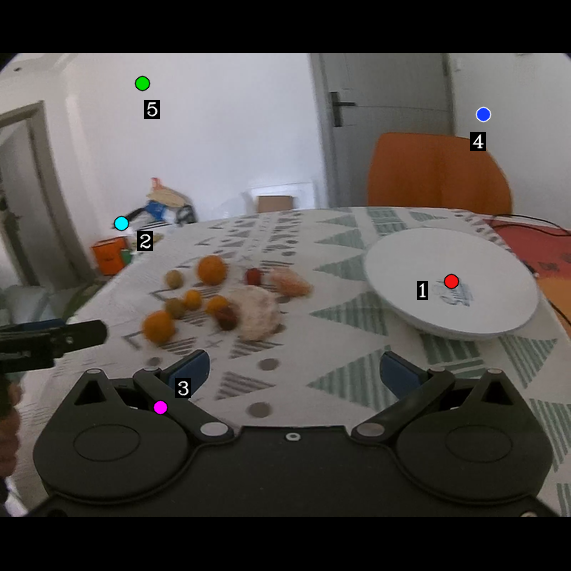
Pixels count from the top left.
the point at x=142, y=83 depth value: 130 centimetres
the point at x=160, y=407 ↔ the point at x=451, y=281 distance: 31 centimetres
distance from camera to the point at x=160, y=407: 6 centimetres
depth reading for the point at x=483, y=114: 87 centimetres
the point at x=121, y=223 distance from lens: 172 centimetres
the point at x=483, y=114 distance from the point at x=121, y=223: 249 centimetres
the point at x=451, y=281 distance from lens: 28 centimetres
